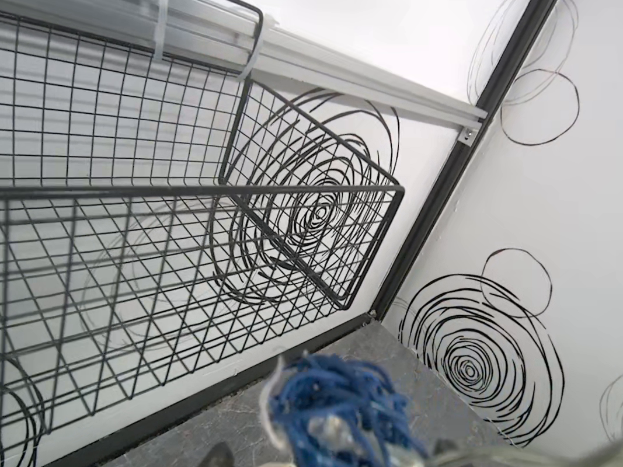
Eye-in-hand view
How far back from the lens is pixel x=617, y=139 (cm)? Answer: 56.5 cm
Who's farther from the camera here, pixel x=519, y=29 or pixel x=32, y=402? Answer: Pixel x=519, y=29
Tell me which of pixel x=597, y=324 and pixel x=483, y=169 sits nearer to the lens. Answer: Pixel x=597, y=324
closer one? pixel x=222, y=258 / pixel x=616, y=124 Answer: Pixel x=222, y=258
Taking depth into account, what's the distance between pixel x=597, y=324 and pixel x=483, y=169 (cm)? Answer: 30.1 cm
Can you measure pixel x=519, y=29 to pixel x=222, y=258 (cm)? Answer: 57.8 cm
